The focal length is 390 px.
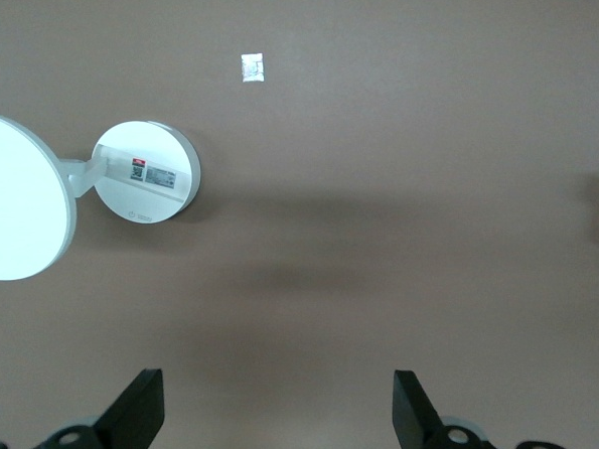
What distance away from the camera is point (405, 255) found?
1.633 ft

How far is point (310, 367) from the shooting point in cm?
54.1

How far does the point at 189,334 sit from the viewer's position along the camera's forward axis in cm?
53.4

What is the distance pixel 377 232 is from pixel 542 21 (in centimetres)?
29.6

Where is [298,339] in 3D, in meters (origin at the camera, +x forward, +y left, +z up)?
(0.531, 0.001, -0.158)

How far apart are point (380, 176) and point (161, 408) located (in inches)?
15.07

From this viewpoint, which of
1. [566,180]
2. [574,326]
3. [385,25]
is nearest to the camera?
[385,25]

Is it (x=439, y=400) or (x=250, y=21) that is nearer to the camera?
(x=250, y=21)

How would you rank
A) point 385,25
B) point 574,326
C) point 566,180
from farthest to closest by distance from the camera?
point 574,326 → point 566,180 → point 385,25

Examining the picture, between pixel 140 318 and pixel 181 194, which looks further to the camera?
pixel 140 318

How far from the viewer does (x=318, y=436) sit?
56.9cm

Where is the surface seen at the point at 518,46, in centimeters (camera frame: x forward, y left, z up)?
(43.5, -24.7, 20.0)

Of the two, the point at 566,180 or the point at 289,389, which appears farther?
the point at 289,389

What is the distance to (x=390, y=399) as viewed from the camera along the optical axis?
55.0 centimetres

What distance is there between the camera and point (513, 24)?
430 mm

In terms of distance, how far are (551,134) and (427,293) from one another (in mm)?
242

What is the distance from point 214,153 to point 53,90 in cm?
20.0

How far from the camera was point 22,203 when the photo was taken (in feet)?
0.862

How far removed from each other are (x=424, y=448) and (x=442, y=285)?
435mm

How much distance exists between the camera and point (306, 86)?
0.453 metres

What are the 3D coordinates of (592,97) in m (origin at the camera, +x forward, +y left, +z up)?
(0.446, -0.338, 0.147)

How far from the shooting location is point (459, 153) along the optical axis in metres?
0.465

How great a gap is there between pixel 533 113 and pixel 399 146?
159mm
